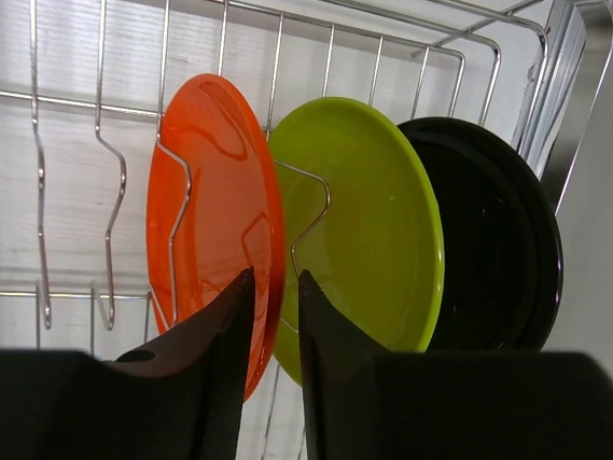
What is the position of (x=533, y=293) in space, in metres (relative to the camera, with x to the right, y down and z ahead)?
(0.098, 0.027, 0.184)

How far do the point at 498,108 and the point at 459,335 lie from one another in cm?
18.1

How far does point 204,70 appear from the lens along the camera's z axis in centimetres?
24.5

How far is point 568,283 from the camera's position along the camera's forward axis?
1.227 ft

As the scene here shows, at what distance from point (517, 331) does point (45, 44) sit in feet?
0.90

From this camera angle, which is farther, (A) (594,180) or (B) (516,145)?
(A) (594,180)

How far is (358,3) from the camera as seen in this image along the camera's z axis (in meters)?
0.25

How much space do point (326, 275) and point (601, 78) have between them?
0.502 ft

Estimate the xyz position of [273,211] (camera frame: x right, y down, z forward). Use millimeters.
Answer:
(-11, -6, 136)

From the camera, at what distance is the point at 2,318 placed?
0.840 feet

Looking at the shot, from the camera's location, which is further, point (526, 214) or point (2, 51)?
point (2, 51)

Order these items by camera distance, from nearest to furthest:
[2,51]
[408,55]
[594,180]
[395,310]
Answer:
[395,310], [2,51], [408,55], [594,180]

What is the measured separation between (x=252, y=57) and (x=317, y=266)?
0.13 metres

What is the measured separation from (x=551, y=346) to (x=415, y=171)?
310 mm

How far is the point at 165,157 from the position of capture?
0.734 ft

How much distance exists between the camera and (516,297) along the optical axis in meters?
0.19

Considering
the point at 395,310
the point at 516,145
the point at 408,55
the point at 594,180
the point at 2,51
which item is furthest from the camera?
the point at 594,180

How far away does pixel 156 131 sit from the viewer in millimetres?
239

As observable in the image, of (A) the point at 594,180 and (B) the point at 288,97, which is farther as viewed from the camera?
(A) the point at 594,180

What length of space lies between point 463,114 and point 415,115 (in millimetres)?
38

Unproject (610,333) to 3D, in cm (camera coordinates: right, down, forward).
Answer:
(24.0, 8.2, 33.7)

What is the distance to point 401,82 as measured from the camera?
0.920 ft

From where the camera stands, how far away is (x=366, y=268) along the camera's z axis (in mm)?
193
